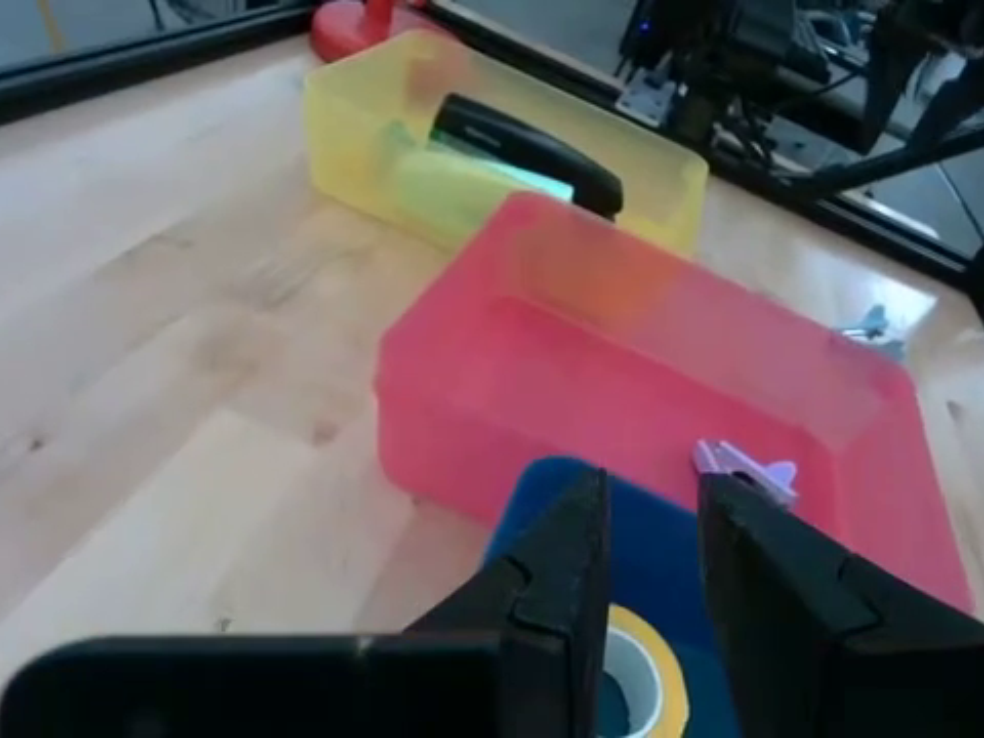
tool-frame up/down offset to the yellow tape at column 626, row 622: Down: 0.12 m.
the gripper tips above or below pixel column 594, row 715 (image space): Above.
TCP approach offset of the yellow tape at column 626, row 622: 0.10 m.
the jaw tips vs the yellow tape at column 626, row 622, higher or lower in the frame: Higher.
